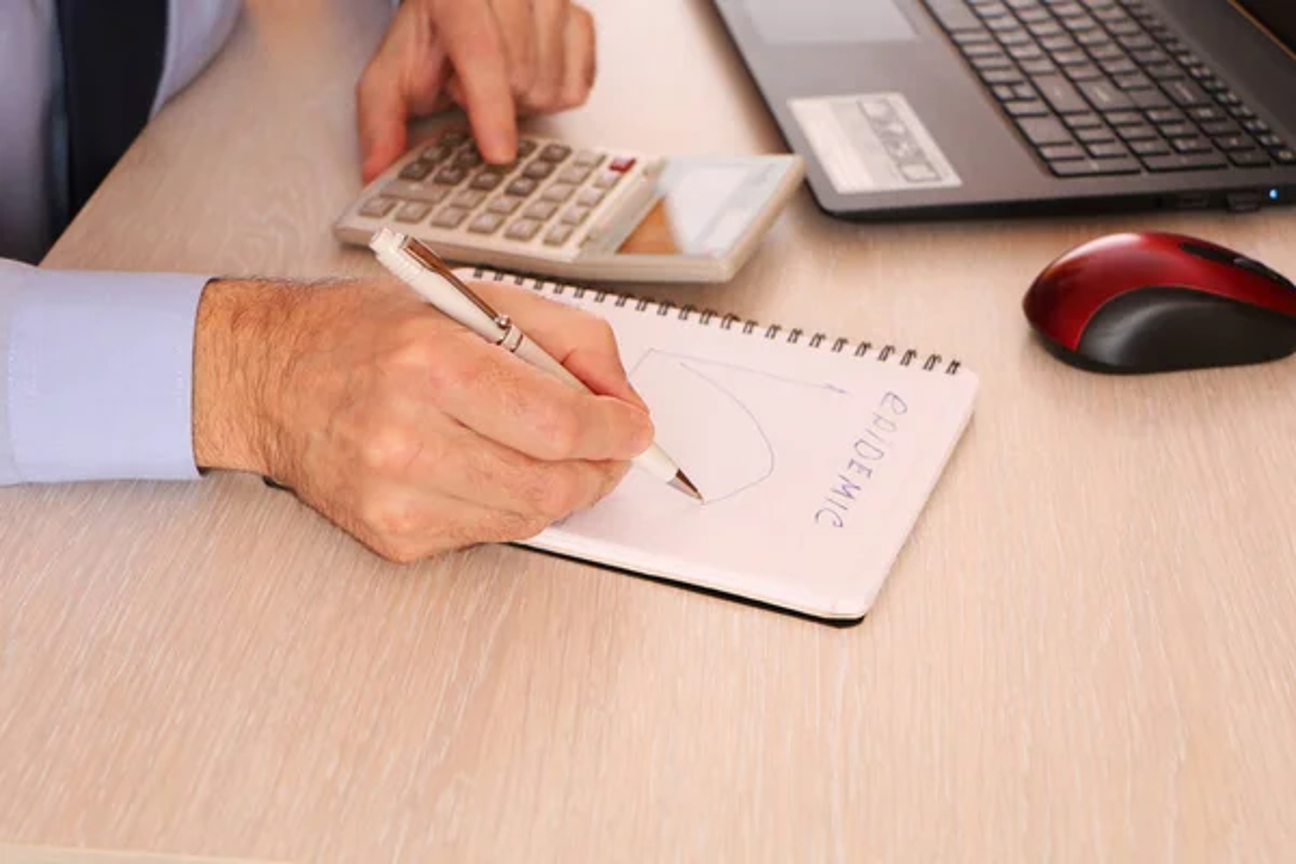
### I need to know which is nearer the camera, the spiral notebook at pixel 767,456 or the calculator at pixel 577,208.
The spiral notebook.

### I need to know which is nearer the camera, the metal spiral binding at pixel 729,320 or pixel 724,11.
The metal spiral binding at pixel 729,320.

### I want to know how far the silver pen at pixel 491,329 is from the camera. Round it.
69 cm.

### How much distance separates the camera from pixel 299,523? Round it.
70 cm.

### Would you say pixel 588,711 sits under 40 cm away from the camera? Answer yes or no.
No.

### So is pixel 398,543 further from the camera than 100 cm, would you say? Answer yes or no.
No.

